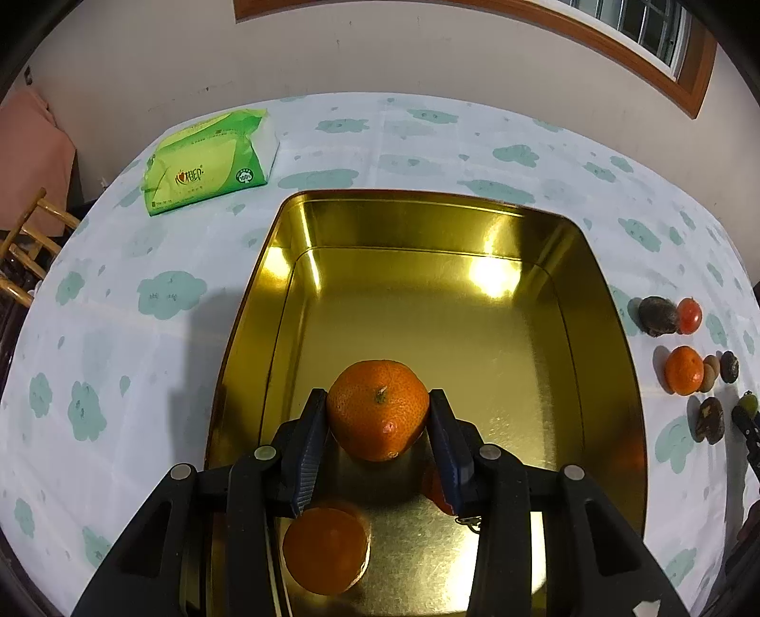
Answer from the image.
(1) Excluding the object nearer the right edge of the view, which one remains, the orange mandarin @ (377,409) or the green tissue pack?
Solution: the green tissue pack
(2) If you numbered the green tissue pack and the orange mandarin @ (377,409) from left to right, which would get number 1: the green tissue pack or the orange mandarin @ (377,409)?
Solution: the green tissue pack
(3) Suppose a person claims the green tissue pack is closer to the lens than the orange mandarin @ (377,409). Is that person wrong or right?
Solution: wrong
(4) After a quarter turn clockwise of the image, which of the green tissue pack or the orange mandarin @ (377,409) lies closer to the right edge?
Solution: the green tissue pack
(5) If a lamp at the camera lit two equally pale objects, which would get less light, the orange mandarin @ (377,409) or the green tissue pack?
Solution: the green tissue pack
